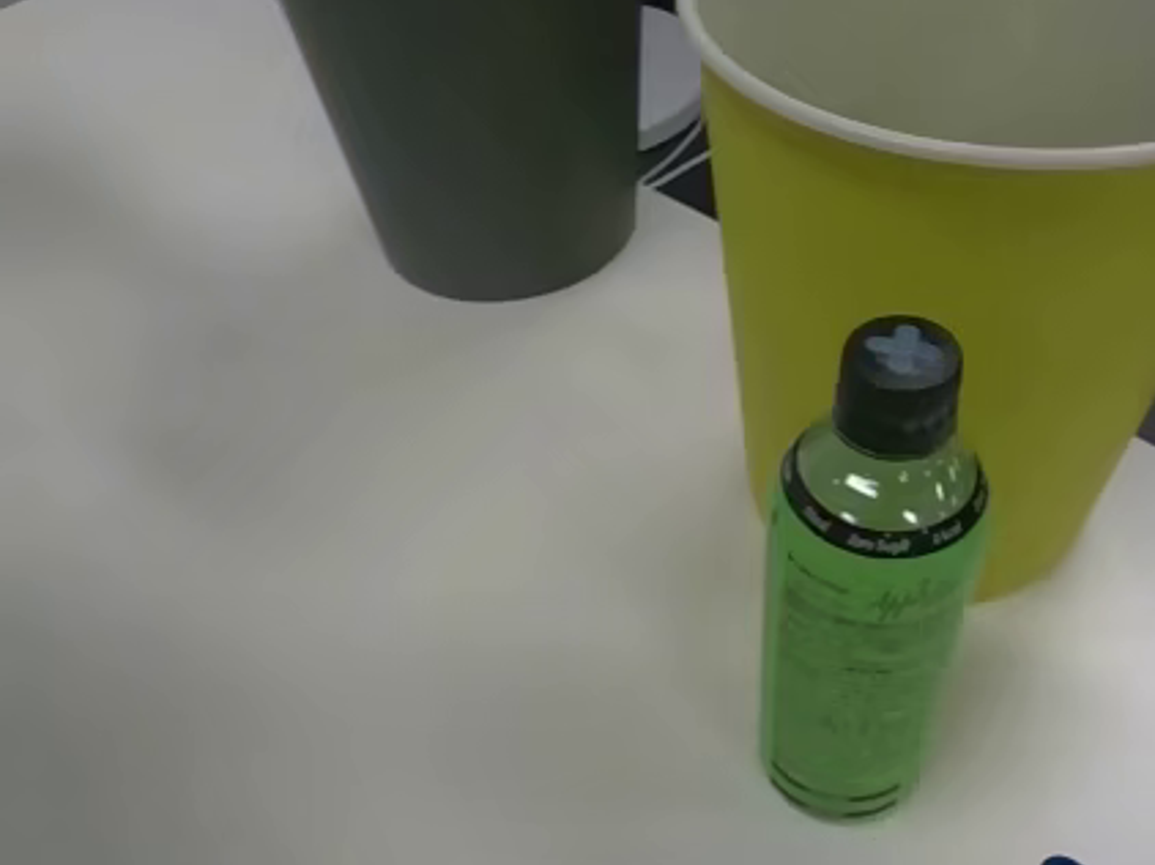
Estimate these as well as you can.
For the plastic bottle at (x=874, y=581), the width is 6 cm.
The yellow cup at (x=986, y=198) appears at a camera distance of 29 cm.
Comparing how far the gray bin at (x=463, y=34) and the plastic bottle at (x=874, y=581) are from the camera, the farther is the gray bin.
